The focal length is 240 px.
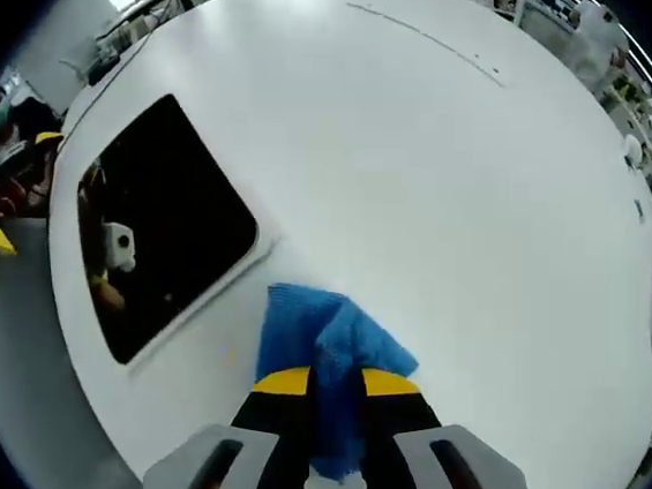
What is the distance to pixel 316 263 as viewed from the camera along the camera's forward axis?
0.14 meters

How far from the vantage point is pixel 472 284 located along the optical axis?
0.14 metres

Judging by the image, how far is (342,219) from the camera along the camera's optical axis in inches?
5.90

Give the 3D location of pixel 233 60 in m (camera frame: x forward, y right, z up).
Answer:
(0.210, -0.106, 0.217)

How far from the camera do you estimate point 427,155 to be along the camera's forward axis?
16.4cm

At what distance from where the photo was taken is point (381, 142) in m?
0.17

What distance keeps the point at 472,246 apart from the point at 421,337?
0.07m

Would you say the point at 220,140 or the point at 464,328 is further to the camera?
the point at 220,140

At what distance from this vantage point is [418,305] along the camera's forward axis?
0.441ft

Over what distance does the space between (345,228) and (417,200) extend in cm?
5.3

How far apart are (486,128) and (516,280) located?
0.14 metres

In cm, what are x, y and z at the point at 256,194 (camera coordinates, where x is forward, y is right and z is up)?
(15.6, -4.6, 3.4)

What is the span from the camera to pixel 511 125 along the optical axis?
7.14 inches

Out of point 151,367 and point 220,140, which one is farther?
point 220,140

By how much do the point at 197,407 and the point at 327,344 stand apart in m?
0.11

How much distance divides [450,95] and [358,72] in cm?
9.4

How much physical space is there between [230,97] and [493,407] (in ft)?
1.10

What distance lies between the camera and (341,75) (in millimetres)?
192

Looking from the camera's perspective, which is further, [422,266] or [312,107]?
[312,107]

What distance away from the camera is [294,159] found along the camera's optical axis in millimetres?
163

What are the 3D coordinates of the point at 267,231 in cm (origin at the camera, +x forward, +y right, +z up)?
(14.7, -3.6, 0.8)
